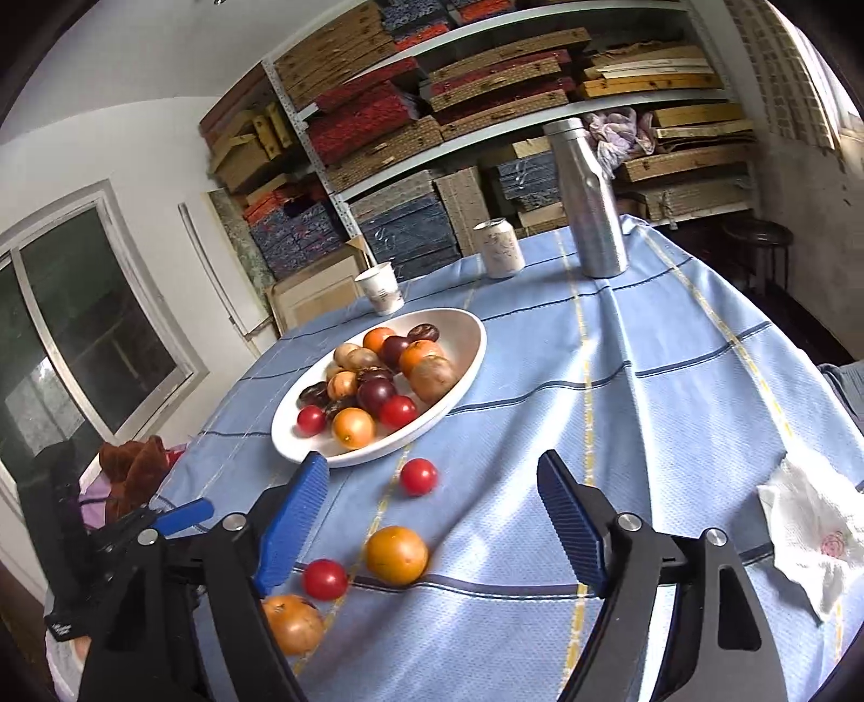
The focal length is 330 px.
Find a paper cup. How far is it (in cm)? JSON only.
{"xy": [379, 286], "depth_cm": 57.6}
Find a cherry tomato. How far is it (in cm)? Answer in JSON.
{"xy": [325, 579], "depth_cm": 17.1}
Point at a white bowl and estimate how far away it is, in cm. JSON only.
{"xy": [463, 335], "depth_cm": 36.9}
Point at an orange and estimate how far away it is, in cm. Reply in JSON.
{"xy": [397, 554], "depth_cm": 16.7}
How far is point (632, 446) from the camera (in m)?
0.18
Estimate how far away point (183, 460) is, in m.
0.46
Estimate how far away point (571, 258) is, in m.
0.48
